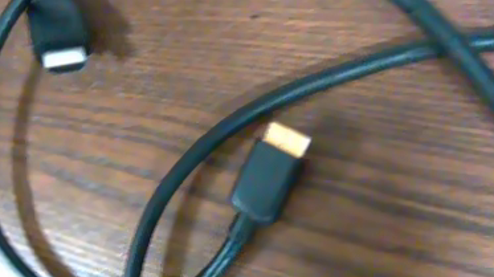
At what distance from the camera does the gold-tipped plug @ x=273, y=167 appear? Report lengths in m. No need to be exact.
Roughly 0.12 m from the viewpoint.

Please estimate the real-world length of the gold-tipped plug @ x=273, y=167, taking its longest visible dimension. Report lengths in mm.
Looks like 28 mm.

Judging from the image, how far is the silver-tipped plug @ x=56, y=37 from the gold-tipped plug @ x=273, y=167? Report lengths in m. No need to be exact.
About 0.09 m.

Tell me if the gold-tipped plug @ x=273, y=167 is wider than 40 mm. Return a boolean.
false

